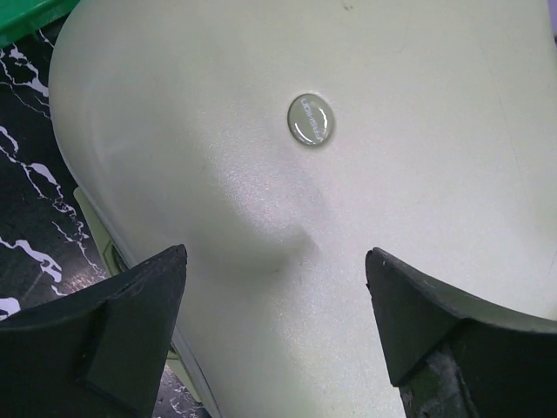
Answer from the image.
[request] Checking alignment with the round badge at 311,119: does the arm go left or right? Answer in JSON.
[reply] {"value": "right"}
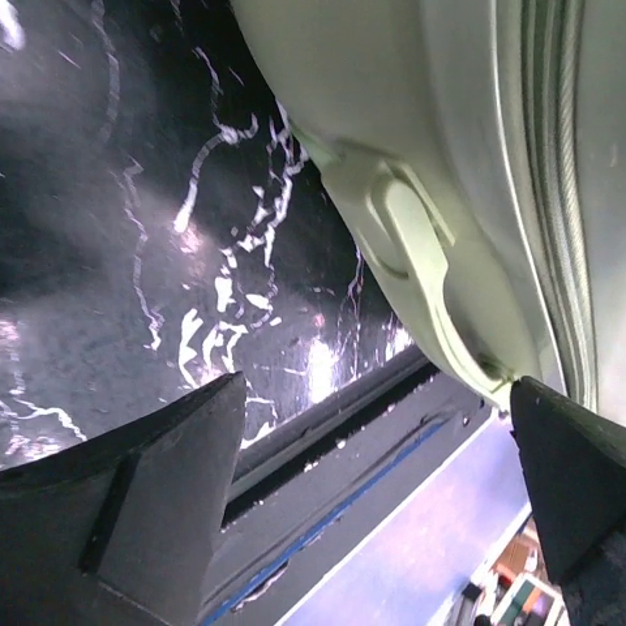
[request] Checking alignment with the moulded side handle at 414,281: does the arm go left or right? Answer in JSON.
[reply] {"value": "right"}
